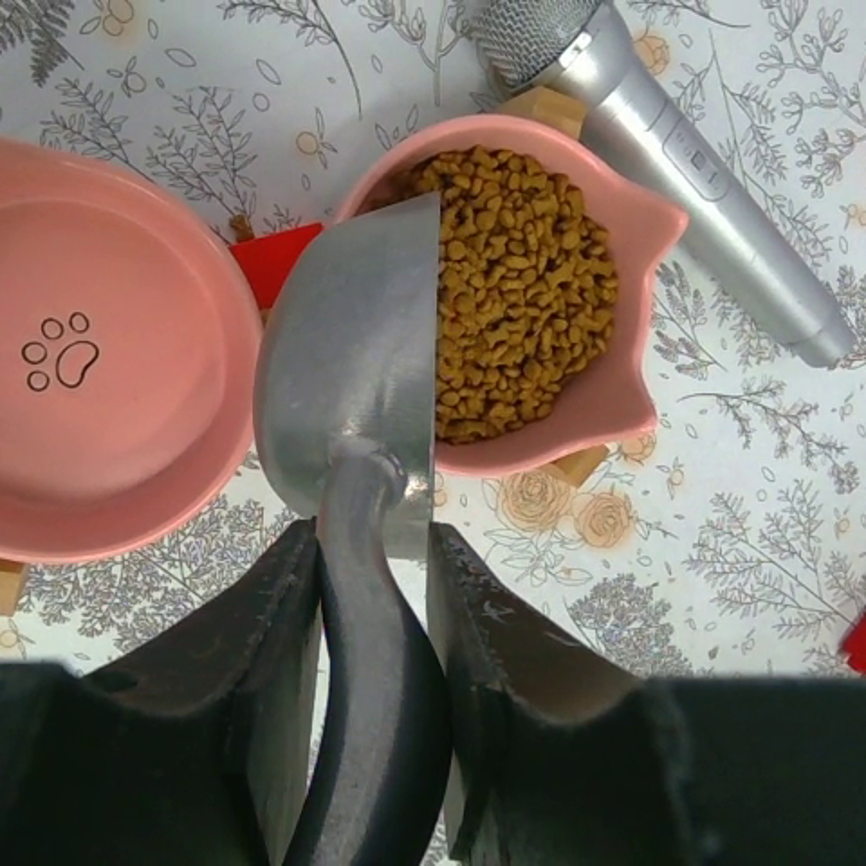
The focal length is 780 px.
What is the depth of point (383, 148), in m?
0.308
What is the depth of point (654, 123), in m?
0.299
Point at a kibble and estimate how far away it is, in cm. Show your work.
Location: (527, 271)
Edges: (489, 150), (537, 418)
Size in pixels = √((537 - 489)² + (418 - 150)²) = 272 px
True size ≈ 10.2 cm
Depth = focal length × true size / size in pixels = 780 × 10.2 / 272 = 29.2 cm
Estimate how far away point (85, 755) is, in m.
0.041
